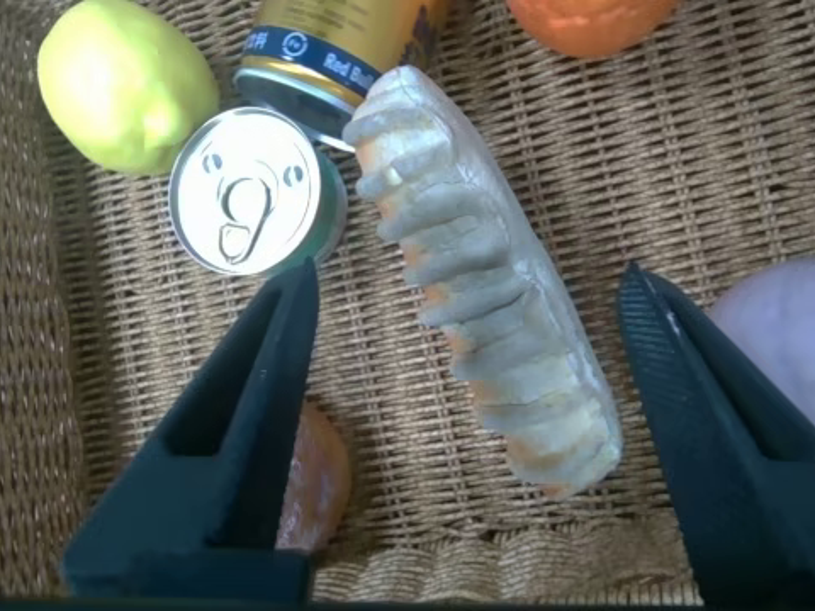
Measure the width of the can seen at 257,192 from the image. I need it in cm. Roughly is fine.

Approximately 7 cm

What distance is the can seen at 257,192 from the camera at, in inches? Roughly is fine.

Approximately 8 in

